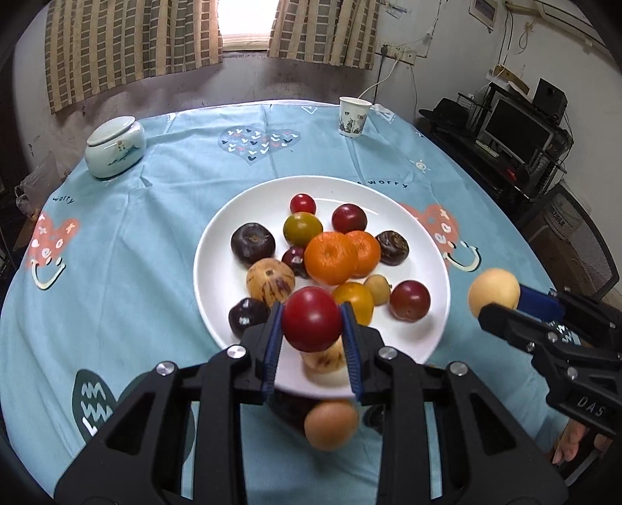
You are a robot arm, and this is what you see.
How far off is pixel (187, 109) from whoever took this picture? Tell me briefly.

Around 85.5 cm.

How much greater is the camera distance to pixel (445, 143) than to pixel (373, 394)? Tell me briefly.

By about 94.5 cm.

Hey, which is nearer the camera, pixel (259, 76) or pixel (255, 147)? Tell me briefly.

It looks like pixel (255, 147) is nearer.

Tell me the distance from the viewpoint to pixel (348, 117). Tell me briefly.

About 45.5 cm from the camera.

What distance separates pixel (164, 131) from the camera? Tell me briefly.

Looks like 42.9 cm.

